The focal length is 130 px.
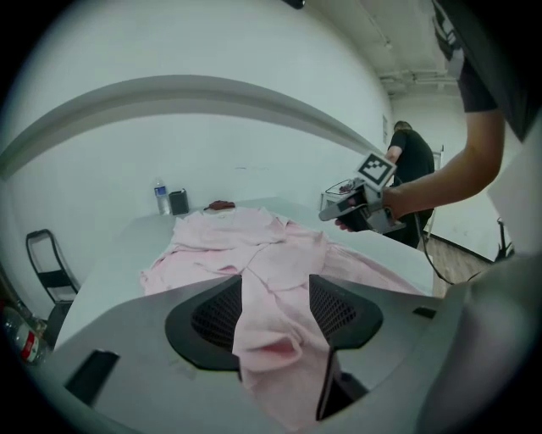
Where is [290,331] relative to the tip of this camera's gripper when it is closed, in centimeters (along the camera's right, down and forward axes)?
(1.7, 11.8, 4.0)

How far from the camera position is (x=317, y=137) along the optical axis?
41.59 inches

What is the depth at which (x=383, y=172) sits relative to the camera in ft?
0.636

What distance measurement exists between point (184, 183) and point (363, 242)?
93.7cm

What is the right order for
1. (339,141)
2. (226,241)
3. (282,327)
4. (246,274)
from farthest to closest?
(339,141), (226,241), (246,274), (282,327)

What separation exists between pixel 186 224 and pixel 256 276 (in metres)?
0.399

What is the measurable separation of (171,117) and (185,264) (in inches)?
31.07

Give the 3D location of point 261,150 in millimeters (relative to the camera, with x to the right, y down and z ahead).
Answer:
(-83, -463, 844)

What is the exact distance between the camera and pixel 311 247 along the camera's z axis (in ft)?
1.152

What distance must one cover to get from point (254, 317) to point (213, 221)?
450 mm

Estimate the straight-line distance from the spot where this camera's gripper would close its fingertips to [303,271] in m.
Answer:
0.181

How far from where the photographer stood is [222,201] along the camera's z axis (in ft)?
2.648

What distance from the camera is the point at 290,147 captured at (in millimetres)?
955

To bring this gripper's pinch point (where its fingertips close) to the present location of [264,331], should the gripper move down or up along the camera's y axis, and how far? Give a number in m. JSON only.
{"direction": "down", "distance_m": 0.118}

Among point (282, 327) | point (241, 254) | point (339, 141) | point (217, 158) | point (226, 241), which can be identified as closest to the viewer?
point (282, 327)

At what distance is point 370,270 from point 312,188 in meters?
1.063

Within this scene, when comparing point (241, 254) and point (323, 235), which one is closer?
point (241, 254)

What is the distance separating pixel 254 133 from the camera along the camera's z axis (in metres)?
0.777

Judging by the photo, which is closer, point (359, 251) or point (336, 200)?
point (359, 251)

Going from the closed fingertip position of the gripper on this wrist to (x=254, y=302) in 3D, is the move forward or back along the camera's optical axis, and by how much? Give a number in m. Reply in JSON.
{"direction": "forward", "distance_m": 0.086}

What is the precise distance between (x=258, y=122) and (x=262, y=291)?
3.140 feet

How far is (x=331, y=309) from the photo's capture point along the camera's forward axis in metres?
0.060

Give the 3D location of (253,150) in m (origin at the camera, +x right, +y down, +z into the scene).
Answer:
(-0.133, -0.449, 0.816)

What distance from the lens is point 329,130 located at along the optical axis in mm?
1103

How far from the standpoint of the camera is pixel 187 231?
421 mm

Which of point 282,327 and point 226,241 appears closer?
point 282,327

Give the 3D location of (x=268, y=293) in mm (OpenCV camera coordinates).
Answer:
(-9, 143, 213)
